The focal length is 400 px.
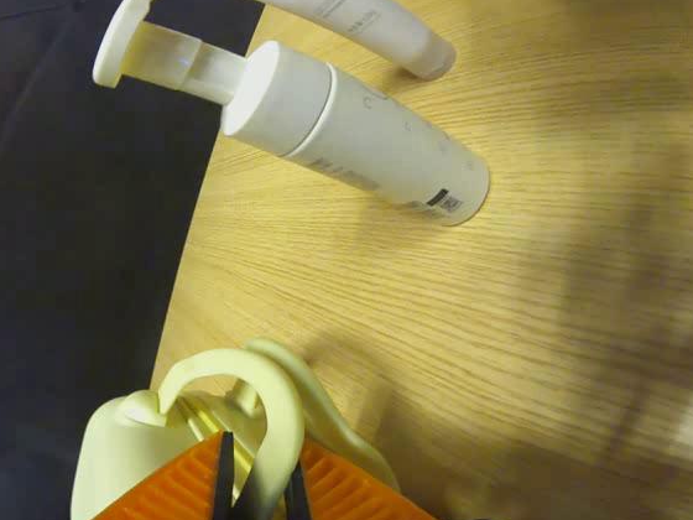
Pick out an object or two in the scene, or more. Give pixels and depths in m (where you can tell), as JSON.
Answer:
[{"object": "small pale-yellow hard-shell suitcase", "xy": [130, 452]}, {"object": "white pump bottle", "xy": [353, 130]}, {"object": "light wooden table", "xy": [576, 310], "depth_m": 0.136}]

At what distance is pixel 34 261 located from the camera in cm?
40.2

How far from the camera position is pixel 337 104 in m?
0.123

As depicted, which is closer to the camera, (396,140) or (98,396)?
(396,140)

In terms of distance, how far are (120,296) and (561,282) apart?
0.537 meters

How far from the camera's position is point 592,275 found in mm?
134

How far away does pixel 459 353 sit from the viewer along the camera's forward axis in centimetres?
17.2

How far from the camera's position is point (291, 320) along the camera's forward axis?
0.283 metres

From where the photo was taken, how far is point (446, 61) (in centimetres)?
21.0

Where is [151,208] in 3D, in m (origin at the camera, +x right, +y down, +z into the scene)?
(-0.278, -0.087, 0.517)

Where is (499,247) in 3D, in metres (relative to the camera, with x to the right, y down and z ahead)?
(0.070, -0.007, 0.172)

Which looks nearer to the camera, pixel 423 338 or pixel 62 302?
pixel 423 338

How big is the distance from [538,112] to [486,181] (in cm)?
4.9

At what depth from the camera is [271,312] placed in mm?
307

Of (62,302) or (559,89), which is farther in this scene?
(62,302)

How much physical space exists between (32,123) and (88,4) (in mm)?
251

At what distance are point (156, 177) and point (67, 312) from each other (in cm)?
25.9

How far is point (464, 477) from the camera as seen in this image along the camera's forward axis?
14.5 centimetres
